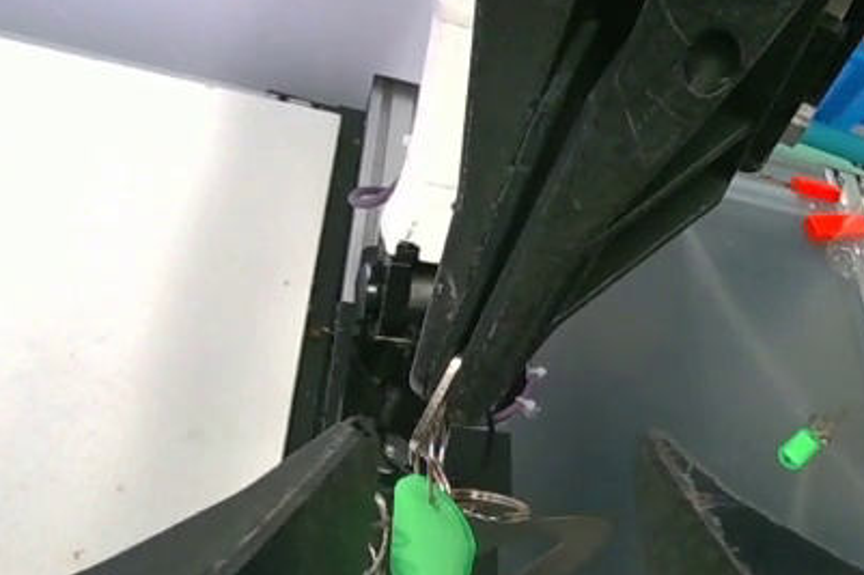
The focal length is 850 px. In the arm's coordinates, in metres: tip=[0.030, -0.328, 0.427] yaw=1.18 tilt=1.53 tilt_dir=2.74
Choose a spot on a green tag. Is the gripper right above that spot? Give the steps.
Green tag: at (434, 539)
Going straight down, the gripper lands at: (463, 502)
Offset right in the image ≈ -0.004 m
Offset up in the image ≈ -0.006 m
Image right, in the arm's axes = (cos(yaw), sin(yaw)) = (cos(1.18), sin(1.18)) = (0.381, 0.925)
Image up, in the arm's axes = (-sin(yaw), cos(yaw)) = (-0.925, 0.381)
Move = offset right × image right + offset up × image up = -0.004 × (0.381, 0.925) + (-0.006) × (-0.925, 0.381) = (0.004, -0.006) m
Goal = tip + move = (0.030, -0.328) + (0.004, -0.006) = (0.034, -0.334) m
Length of the move = √(0.004² + (-0.006)²) = 0.007 m
Lined up (within 0.02 m)? 0.007 < 0.02, so yes
